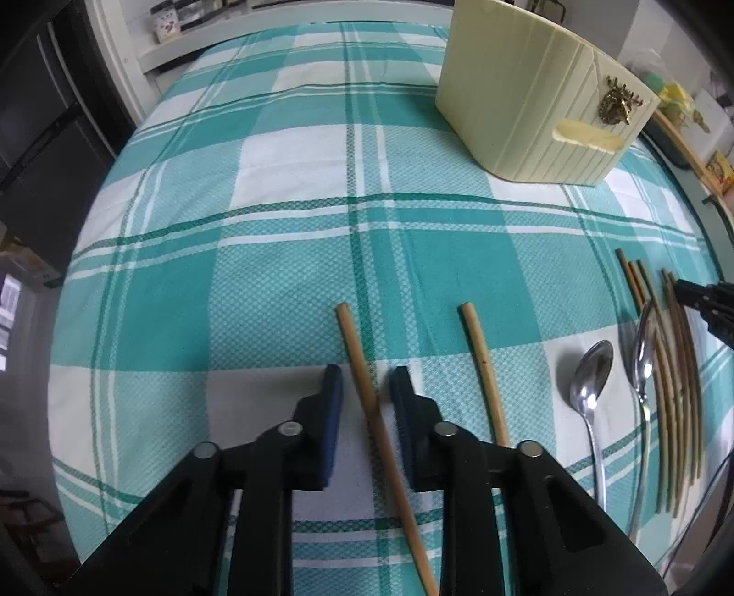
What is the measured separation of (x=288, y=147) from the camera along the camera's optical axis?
0.177 meters

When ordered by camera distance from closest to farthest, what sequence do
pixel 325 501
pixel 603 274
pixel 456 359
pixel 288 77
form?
pixel 325 501 → pixel 456 359 → pixel 603 274 → pixel 288 77

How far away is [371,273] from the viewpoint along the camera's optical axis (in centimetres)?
14.1

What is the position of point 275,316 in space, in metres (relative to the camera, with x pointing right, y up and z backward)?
(-0.043, -0.006, -0.132)

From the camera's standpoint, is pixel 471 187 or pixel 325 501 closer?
pixel 325 501

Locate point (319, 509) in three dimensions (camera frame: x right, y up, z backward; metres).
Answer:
(-0.020, -0.091, -0.101)

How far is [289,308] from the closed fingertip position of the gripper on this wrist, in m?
0.049

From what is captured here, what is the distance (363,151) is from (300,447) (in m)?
0.180

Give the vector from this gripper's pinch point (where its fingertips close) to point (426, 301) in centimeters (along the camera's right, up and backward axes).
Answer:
(3.1, 3.6, -0.7)

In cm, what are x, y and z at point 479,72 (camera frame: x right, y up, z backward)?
(7.7, 15.6, -13.1)

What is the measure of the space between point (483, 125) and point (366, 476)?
220 mm

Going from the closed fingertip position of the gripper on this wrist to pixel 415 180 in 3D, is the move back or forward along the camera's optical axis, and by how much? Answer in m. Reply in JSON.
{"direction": "forward", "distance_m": 0.037}

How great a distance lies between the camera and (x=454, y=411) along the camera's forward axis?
11.8 cm

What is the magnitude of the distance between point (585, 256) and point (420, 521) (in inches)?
7.60

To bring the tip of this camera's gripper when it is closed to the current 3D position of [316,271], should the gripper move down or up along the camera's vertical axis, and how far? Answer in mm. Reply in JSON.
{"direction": "up", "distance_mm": 51}

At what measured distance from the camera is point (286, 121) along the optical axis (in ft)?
0.627

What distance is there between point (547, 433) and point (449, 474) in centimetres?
9.1

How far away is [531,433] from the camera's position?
113 mm

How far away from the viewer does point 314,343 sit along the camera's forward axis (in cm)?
12.8

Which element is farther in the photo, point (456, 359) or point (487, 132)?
point (487, 132)

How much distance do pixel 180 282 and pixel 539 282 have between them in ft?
0.683

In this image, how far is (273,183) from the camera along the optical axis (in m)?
0.164

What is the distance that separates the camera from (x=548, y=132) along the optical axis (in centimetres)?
12.6

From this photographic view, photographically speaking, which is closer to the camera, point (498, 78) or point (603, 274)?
point (498, 78)

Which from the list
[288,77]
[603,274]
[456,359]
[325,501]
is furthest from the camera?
[288,77]

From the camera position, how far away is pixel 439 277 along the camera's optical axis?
14.3 centimetres
